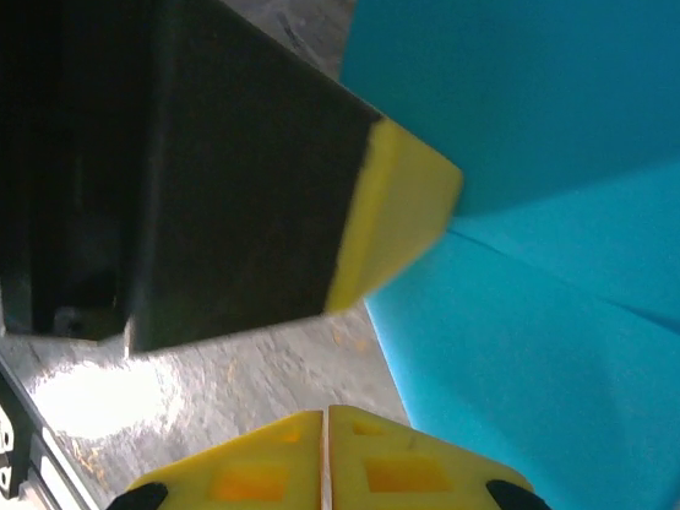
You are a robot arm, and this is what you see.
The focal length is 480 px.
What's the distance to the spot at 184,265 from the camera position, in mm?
Around 73 mm
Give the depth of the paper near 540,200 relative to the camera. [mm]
Around 96 mm
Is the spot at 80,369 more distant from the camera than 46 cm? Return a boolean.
False
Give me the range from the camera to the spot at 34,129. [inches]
Around 2.5 in
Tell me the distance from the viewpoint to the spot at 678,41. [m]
Around 0.081 m
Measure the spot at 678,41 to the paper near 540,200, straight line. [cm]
Around 3.3 cm
